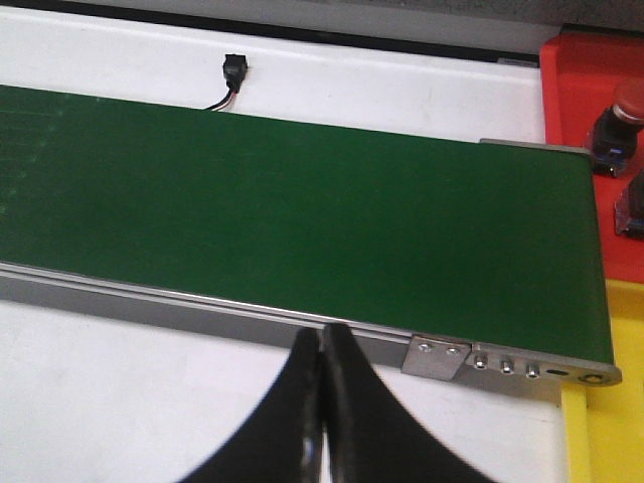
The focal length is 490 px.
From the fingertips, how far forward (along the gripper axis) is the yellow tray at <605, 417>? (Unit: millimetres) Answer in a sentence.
Looking down the gripper's axis, the fingertips are behind the yellow tray at <605, 417> by 155 millimetres.
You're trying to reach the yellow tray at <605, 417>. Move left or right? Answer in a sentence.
To center on the yellow tray at <605, 417>, the arm must translate right.
